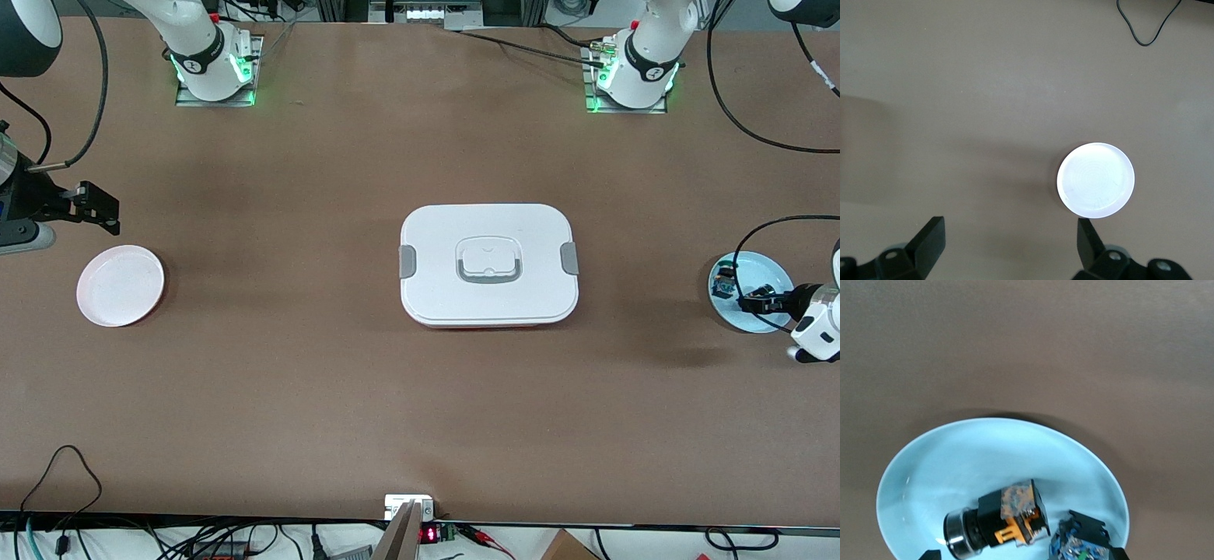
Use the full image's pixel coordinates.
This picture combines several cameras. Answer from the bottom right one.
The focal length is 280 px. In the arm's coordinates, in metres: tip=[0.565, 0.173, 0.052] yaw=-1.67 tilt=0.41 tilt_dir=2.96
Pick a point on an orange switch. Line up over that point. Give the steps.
Orange switch: at (1002, 521)
Where the gripper would land: (1029, 528)
Offset right in the image ≈ -0.018 m
Offset up in the image ≈ 0.006 m
Image right, in the arm's axes = (cos(yaw), sin(yaw)) = (cos(-1.67), sin(-1.67)) = (-0.099, -0.995)
Image up, in the arm's axes = (-sin(yaw), cos(yaw)) = (0.995, -0.099)
Move = offset right · image right + offset up · image up = -0.018 · (-0.099, -0.995) + 0.006 · (0.995, -0.099) = (0.008, 0.017) m
Target = tip + move = (0.565, 0.173) + (0.008, 0.017) = (0.573, 0.190) m
Distance to move = √(0.008² + 0.017²) = 0.019 m
Lined up already (within 0.02 m)? 0.019 < 0.02, so yes
